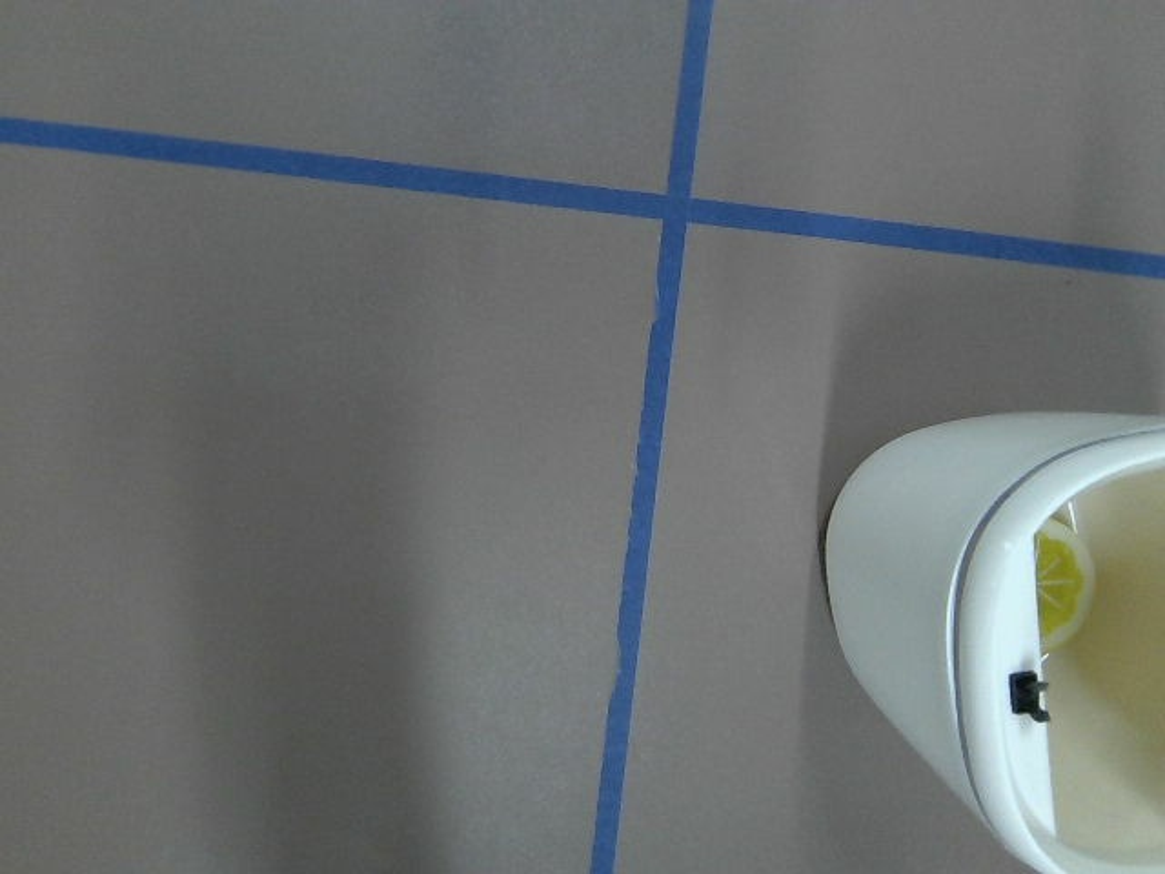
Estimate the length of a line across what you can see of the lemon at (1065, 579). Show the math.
Physical span ~ 4.9 cm
Edge pixels: (1065, 525), (1065, 641)
Span in pixels = 641 - 525 = 116 px
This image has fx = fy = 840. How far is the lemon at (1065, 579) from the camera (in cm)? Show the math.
Distance from the camera = focal length * physical span / span in pixels = 840 * 4.9 / 116 = 35.5 cm
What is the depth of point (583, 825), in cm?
36.4
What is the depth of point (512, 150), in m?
0.342
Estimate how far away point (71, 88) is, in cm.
32.8
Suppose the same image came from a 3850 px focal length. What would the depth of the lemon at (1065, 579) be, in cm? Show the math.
Distance from the camera = focal length * physical span / span in pixels = 3850 * 4.9 / 116 = 162.6 cm
